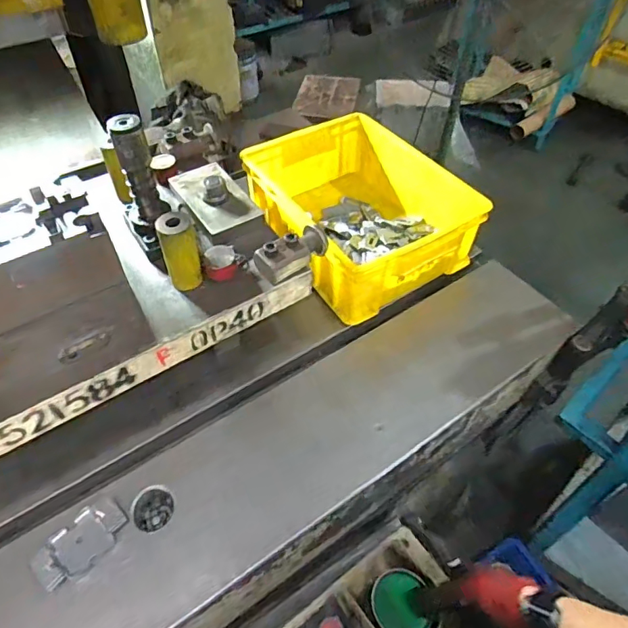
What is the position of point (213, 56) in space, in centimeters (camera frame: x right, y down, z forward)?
(-20.6, -52.9, 93.5)

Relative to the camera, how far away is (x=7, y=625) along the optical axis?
49.2 centimetres

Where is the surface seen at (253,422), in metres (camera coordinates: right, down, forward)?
(-0.079, 0.138, 0.648)

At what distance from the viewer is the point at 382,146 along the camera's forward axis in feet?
2.783

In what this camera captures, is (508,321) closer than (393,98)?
Yes

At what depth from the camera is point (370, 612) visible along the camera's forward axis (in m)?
0.605

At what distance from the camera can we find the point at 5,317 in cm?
54.1

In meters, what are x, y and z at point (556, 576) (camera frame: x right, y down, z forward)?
(0.617, 0.661, 1.343)

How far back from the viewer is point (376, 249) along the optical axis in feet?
2.491

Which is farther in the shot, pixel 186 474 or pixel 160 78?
pixel 160 78

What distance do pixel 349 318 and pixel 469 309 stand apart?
0.606ft

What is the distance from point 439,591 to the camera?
59.2 cm

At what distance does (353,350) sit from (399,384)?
0.080m

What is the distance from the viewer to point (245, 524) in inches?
22.87

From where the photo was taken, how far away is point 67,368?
528 millimetres

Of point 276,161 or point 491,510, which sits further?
point 491,510

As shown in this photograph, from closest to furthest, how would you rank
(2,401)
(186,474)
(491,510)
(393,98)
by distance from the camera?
1. (2,401)
2. (186,474)
3. (491,510)
4. (393,98)

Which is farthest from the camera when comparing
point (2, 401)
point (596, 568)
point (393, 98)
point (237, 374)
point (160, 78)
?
point (393, 98)

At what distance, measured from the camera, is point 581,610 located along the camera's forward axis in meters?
0.490

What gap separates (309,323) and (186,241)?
24.1 centimetres

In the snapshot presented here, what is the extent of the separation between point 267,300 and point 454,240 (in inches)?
12.00

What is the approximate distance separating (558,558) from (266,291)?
118.7 cm

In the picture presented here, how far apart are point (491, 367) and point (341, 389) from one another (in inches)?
8.92
